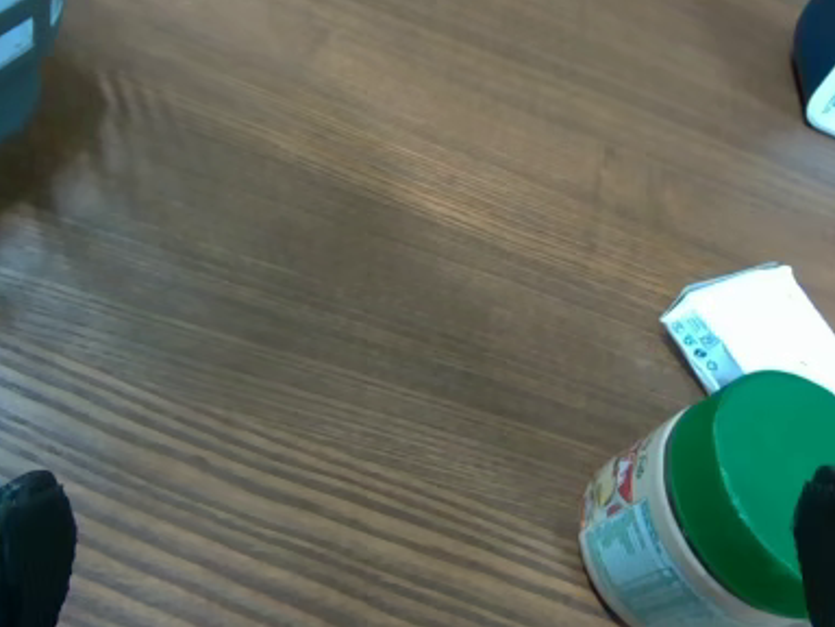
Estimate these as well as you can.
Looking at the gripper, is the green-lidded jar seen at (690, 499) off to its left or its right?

Right!

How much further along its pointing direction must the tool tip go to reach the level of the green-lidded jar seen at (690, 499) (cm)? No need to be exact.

7 cm ahead.

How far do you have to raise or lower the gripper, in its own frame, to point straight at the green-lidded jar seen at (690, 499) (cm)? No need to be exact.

You'd move 7 cm down.

